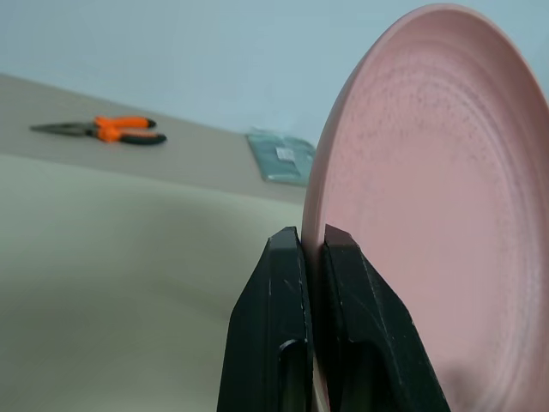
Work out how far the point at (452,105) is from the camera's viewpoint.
Around 16.3 cm

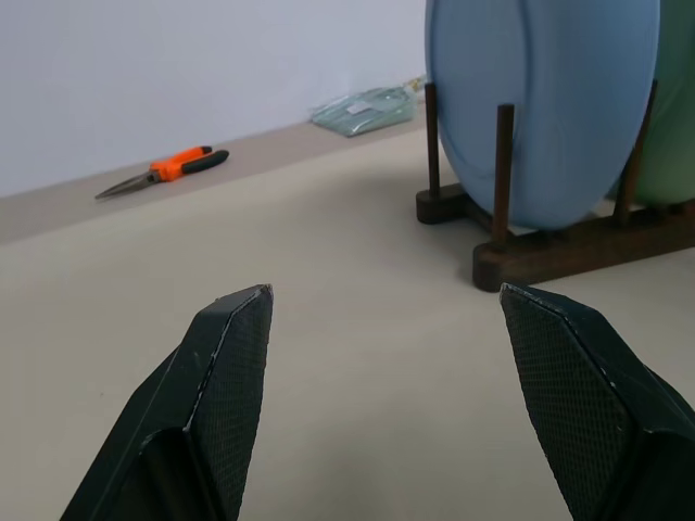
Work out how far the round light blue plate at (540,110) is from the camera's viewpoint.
Around 19.0 cm

